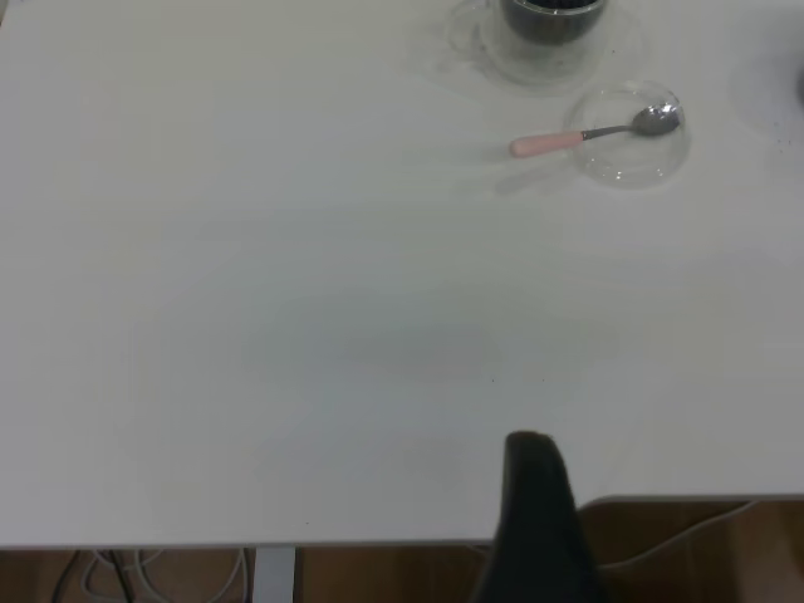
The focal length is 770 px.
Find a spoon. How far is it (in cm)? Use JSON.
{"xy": [657, 119], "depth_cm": 57.1}
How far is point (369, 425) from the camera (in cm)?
47.9
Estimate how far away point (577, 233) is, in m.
0.536
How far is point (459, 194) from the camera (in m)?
0.550
